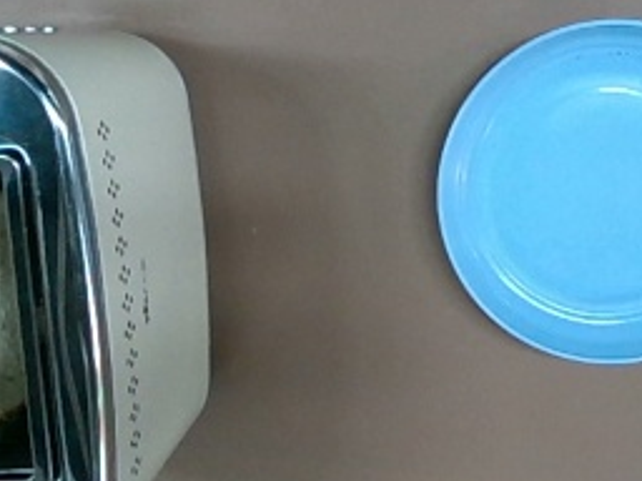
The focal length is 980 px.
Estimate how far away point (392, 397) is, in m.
0.597
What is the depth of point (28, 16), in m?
0.573
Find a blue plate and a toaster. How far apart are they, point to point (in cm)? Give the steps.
Blue plate: at (618, 189), depth ~ 56.6 cm
Toaster: at (131, 274), depth ~ 44.9 cm
Gap across the image ~ 25.0 cm
Depth gap = 56.6 - 44.9 = 11.7 cm
Straight-line distance = sqrt(gap across the image**2 + depth gap**2) = sqrt(25.0**2 + 11.7**2) = 27.6 cm
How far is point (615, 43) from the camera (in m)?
0.548
